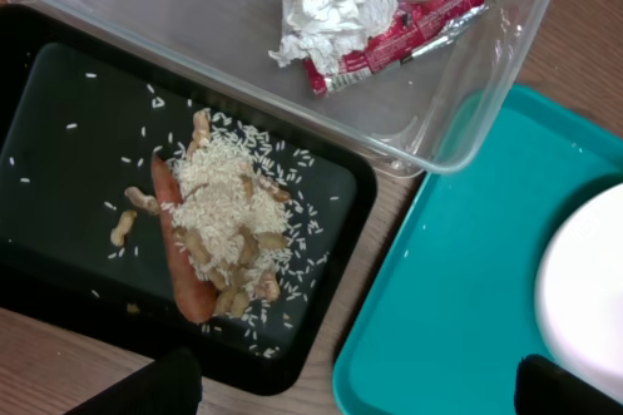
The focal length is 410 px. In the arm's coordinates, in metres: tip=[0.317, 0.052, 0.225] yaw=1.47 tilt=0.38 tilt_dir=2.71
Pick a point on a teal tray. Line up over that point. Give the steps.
Teal tray: pixel (443, 337)
Spot straight below the gripper: (321, 242)
Offset right in the picture ~ 0.103 m
Offset up in the picture ~ -0.082 m
Picture right, in the arm's axes = (cos(yaw), sin(yaw)) = (cos(1.47), sin(1.47)) = (0.101, 0.995)
Picture up, in the arm's axes = (-sin(yaw), cos(yaw)) = (-0.995, 0.101)
Move = offset right * picture right + offset up * picture up = 0.103 * (0.101, 0.995) + (-0.082) * (-0.995, 0.101) = (0.092, 0.094) m
Goal = tip + move = (0.317, 0.052) + (0.092, 0.094) = (0.409, 0.146) m
Length of the move = sqrt(0.092**2 + 0.094**2) = 0.132 m
Lined up before moving (within 0.02 m)? 0.132 >= 0.02, so no
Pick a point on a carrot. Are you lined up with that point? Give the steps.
Carrot: pixel (196, 292)
Spot straight below the gripper: (321, 242)
Offset right in the picture ~ -0.090 m
Offset up in the picture ~ -0.032 m
Picture right, in the arm's axes = (cos(yaw), sin(yaw)) = (cos(1.47), sin(1.47)) = (0.101, 0.995)
Picture up, in the arm's axes = (-sin(yaw), cos(yaw)) = (-0.995, 0.101)
Move = offset right * picture right + offset up * picture up = -0.090 * (0.101, 0.995) + (-0.032) * (-0.995, 0.101) = (0.023, -0.093) m
Goal = tip + move = (0.317, 0.052) + (0.023, -0.093) = (0.340, -0.041) m
Length of the move = sqrt(0.023**2 + (-0.093)**2) = 0.096 m
Lined up (within 0.02 m)? 0.096 >= 0.02, so no
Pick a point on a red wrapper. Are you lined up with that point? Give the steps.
Red wrapper: pixel (421, 18)
Spot straight below the gripper: (321, 242)
Offset right in the picture ~ 0.070 m
Offset up in the picture ~ 0.163 m
Picture right, in the arm's axes = (cos(yaw), sin(yaw)) = (cos(1.47), sin(1.47)) = (0.101, 0.995)
Picture up, in the arm's axes = (-sin(yaw), cos(yaw)) = (-0.995, 0.101)
Move = offset right * picture right + offset up * picture up = 0.070 * (0.101, 0.995) + 0.163 * (-0.995, 0.101) = (-0.155, 0.086) m
Goal = tip + move = (0.317, 0.052) + (-0.155, 0.086) = (0.162, 0.138) m
Length of the move = sqrt((-0.155)**2 + 0.086**2) = 0.177 m
Lined up (within 0.02 m)? 0.177 >= 0.02, so no
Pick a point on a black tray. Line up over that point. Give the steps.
Black tray: pixel (34, 257)
Spot straight below the gripper: (321, 242)
Offset right in the picture ~ -0.213 m
Offset up in the picture ~ -0.009 m
Picture right, in the arm's axes = (cos(yaw), sin(yaw)) = (cos(1.47), sin(1.47)) = (0.101, 0.995)
Picture up, in the arm's axes = (-sin(yaw), cos(yaw)) = (-0.995, 0.101)
Move = offset right * picture right + offset up * picture up = -0.213 * (0.101, 0.995) + (-0.009) * (-0.995, 0.101) = (-0.013, -0.213) m
Goal = tip + move = (0.317, 0.052) + (-0.013, -0.213) = (0.304, -0.161) m
Length of the move = sqrt((-0.013)**2 + (-0.213)**2) = 0.213 m
Lined up before moving (within 0.02 m)? 0.213 >= 0.02, so no
